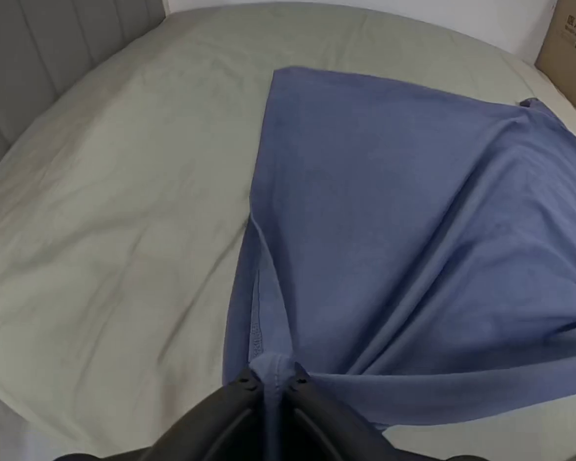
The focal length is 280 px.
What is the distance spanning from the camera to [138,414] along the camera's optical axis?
13.9 cm

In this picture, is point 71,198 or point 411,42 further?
point 411,42

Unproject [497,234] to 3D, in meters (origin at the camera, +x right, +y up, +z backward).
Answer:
(0.195, -0.001, -0.214)

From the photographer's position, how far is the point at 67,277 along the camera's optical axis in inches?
7.59

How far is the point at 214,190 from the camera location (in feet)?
0.814

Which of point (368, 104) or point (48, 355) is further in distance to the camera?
point (368, 104)

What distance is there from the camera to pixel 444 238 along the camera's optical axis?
0.210 meters

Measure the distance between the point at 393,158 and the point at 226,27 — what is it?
1.914 feet

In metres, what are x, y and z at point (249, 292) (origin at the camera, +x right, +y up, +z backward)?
(-0.027, -0.044, -0.190)

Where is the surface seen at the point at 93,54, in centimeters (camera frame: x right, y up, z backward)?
(-47.1, 44.6, -48.9)

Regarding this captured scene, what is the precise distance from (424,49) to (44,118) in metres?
0.827

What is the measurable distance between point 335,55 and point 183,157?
1.153 ft

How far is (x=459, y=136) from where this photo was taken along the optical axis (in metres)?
0.298

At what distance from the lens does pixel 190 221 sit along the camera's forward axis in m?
0.228

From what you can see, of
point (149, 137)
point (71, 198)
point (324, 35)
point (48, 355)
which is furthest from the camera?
point (324, 35)

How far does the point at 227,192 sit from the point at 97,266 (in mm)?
134

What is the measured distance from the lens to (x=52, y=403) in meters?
0.132

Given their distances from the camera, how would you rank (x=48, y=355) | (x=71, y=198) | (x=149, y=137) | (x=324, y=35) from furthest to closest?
(x=324, y=35)
(x=149, y=137)
(x=71, y=198)
(x=48, y=355)

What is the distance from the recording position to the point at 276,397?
0.083 meters

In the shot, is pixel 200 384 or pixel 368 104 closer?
pixel 200 384

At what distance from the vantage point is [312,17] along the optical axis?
0.619 meters

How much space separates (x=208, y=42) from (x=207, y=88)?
0.796ft

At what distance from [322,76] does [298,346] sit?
13.99 inches
